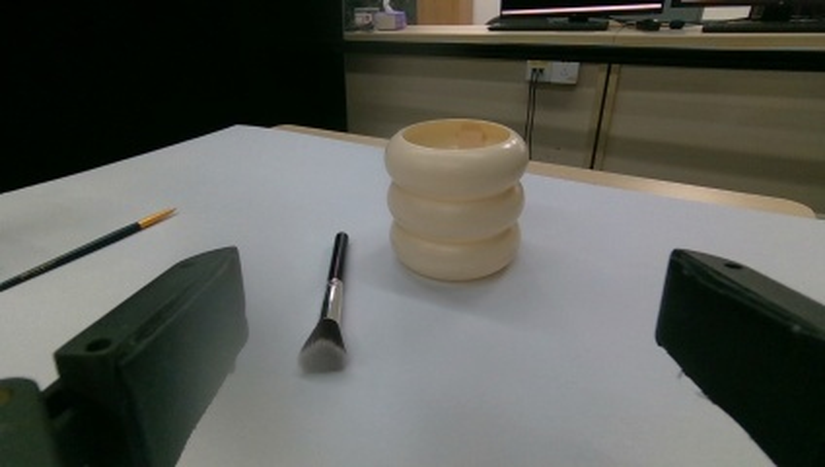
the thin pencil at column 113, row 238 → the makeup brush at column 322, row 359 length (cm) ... 26.5
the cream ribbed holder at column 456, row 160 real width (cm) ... 9.7
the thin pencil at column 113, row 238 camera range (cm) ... 38.1
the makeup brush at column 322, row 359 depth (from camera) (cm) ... 24.7
